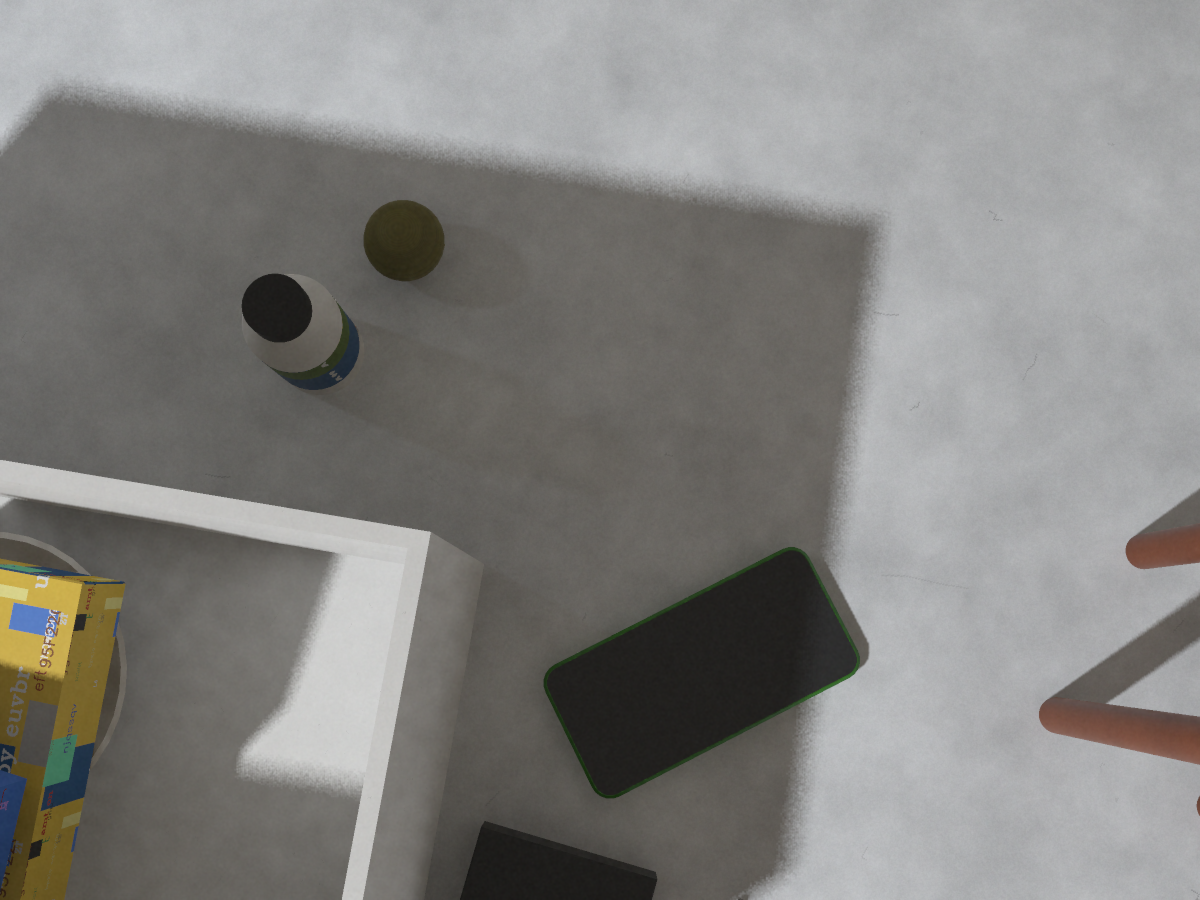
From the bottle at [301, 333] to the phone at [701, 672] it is 0.264 m.
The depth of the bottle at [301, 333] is 0.621 m.
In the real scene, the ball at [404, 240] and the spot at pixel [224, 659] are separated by 0.237 m, point to point.
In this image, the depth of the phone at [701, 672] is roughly 0.681 m.
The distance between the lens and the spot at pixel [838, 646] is 0.683 m.
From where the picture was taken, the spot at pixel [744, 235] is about 0.722 m away.
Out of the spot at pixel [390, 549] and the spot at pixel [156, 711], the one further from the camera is the spot at pixel [156, 711].
